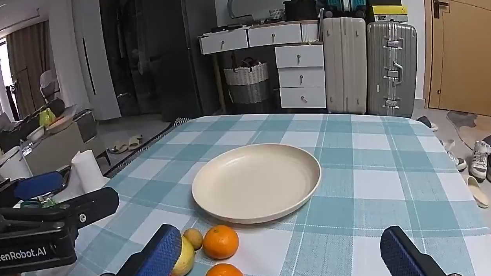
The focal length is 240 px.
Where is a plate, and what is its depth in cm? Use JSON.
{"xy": [253, 184], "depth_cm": 43.8}
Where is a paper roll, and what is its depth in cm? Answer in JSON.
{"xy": [85, 164], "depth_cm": 58.3}
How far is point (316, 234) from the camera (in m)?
0.33
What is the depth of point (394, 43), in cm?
166.7
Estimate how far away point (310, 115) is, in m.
0.73
